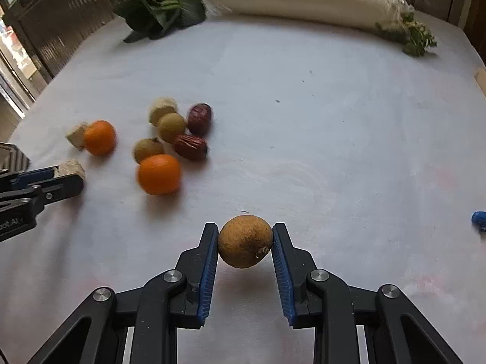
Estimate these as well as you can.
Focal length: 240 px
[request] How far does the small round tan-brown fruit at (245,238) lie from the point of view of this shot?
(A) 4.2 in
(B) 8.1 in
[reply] A
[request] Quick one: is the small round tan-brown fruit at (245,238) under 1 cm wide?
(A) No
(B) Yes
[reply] A
